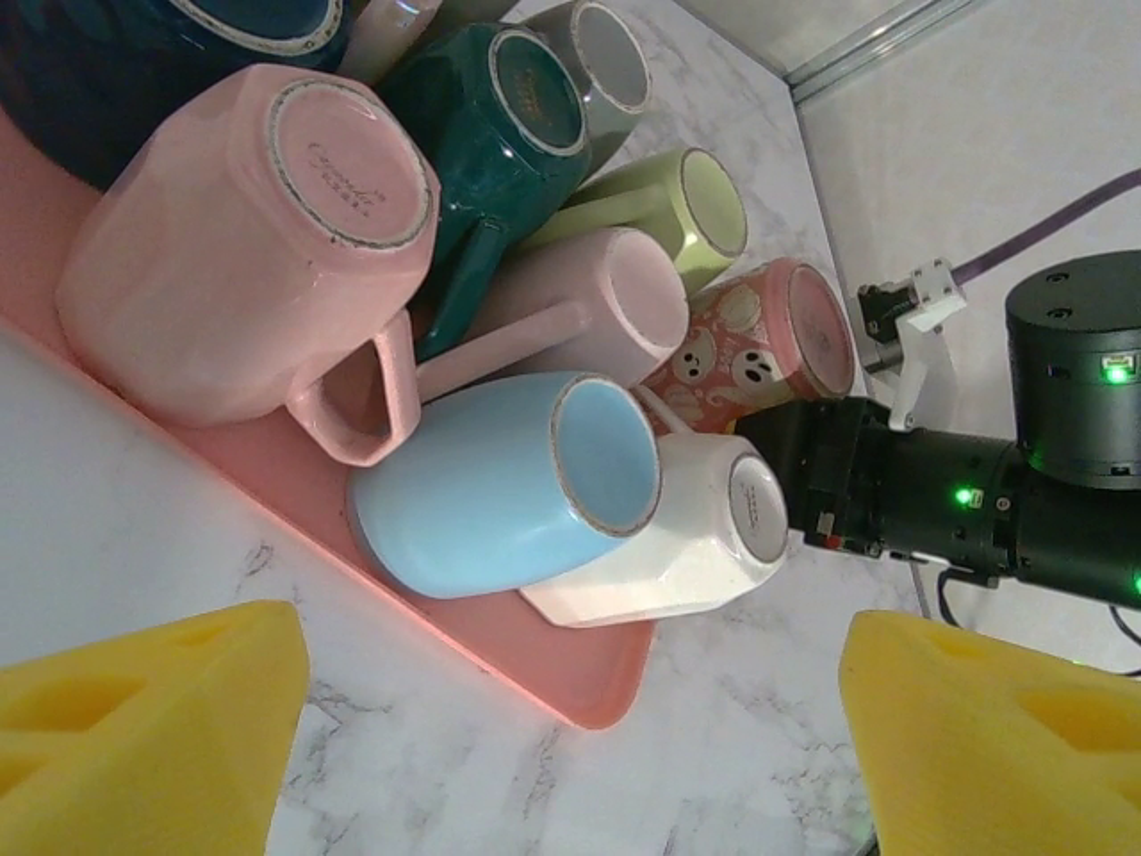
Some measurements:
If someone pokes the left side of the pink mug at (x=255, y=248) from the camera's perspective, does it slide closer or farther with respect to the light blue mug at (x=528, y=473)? closer
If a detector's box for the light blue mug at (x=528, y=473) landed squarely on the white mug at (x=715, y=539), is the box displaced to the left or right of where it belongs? right
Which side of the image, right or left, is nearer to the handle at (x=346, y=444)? left
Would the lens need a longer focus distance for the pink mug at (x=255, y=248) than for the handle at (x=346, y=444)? no
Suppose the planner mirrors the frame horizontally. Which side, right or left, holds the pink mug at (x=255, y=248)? right
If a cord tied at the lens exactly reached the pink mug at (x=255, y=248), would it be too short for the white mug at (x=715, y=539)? yes
